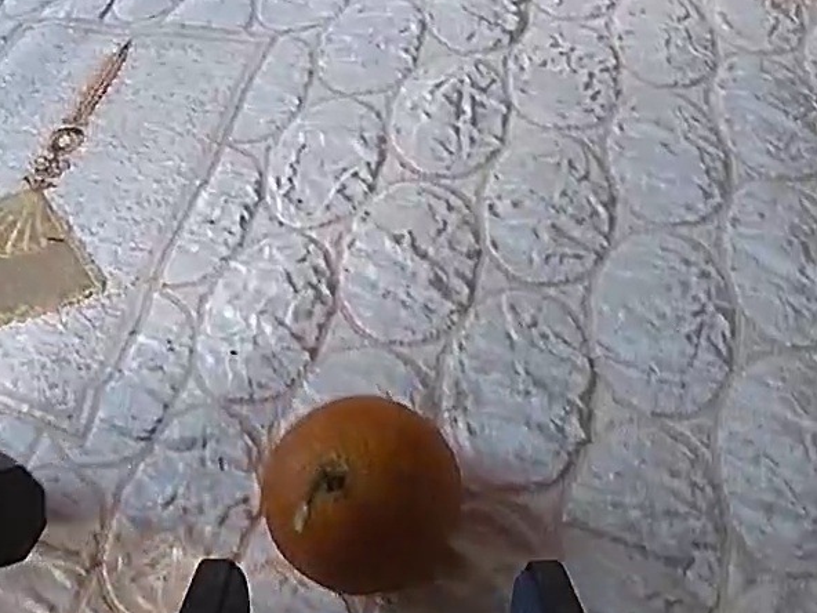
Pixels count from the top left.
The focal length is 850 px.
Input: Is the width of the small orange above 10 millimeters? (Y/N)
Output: Y.
